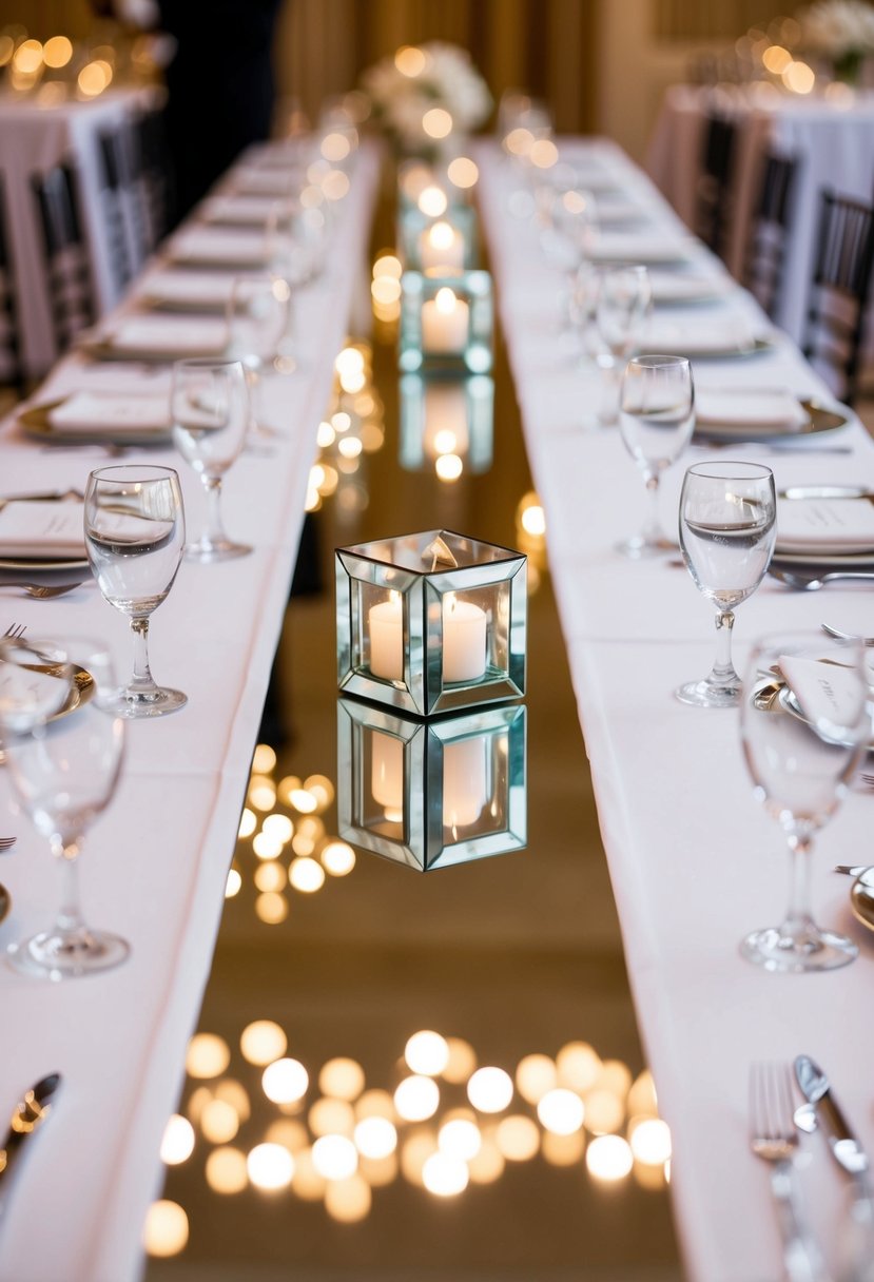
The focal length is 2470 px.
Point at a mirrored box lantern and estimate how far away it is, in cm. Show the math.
Pixel: (431, 622)
Edge pixels: (338, 612), (525, 629)
Size in pixels = sqrt((525 - 338)^2 + (629 - 612)^2) = 188 px
Real size: about 13.3 cm
Distance = focal length * real size / size in pixels = 2470 * 13.3 / 188 = 174.7 cm
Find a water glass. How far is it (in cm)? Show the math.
Pixel: (725, 557)
Edge pixels: (715, 705), (731, 462)
Size in pixels = sqrt((731 - 715)^2 + (705 - 462)^2) = 244 px
Real size: about 17.3 cm
Distance = focal length * real size / size in pixels = 2470 * 17.3 / 244 = 175.1 cm
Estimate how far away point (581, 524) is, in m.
2.227
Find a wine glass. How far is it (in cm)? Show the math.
Pixel: (802, 771)
Edge pixels: (795, 971), (810, 633)
Size in pixels = sqrt((810 - 795)^2 + (971 - 633)^2) = 338 px
Real size: about 19.1 cm
Distance = focal length * real size / size in pixels = 2470 * 19.1 / 338 = 139.6 cm
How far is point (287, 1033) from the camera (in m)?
1.401
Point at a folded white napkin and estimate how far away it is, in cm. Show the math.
Pixel: (171, 334)
Edge pixels: (108, 334), (227, 336)
Size in pixels = sqrt((227 - 108)^2 + (336 - 334)^2) = 119 px
Real size: about 14.8 cm
Distance = focal length * real size / size in pixels = 2470 * 14.8 / 119 = 307.2 cm
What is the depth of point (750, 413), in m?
2.557
